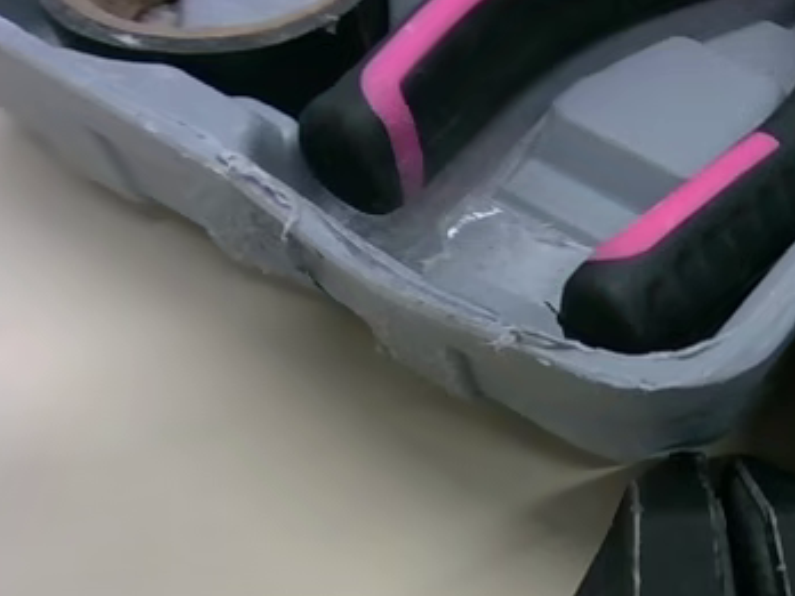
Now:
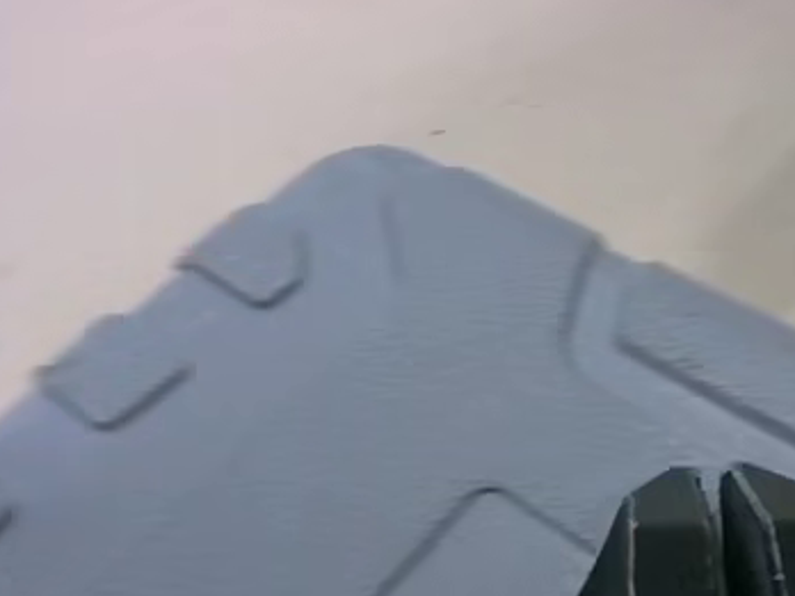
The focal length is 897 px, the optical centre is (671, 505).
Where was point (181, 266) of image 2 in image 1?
out of view
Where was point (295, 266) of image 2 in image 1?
out of view
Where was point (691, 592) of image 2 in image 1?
on the gripper
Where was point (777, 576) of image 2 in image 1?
on the gripper
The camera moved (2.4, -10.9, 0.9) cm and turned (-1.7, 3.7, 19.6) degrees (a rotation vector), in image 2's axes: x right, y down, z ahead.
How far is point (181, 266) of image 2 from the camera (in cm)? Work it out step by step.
Match in image 1: out of view, so can't triangulate
Depth by eye ~ 13.8 cm
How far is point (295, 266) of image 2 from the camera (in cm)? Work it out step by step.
Match in image 1: out of view, so can't triangulate
Depth by eye ~ 13.0 cm
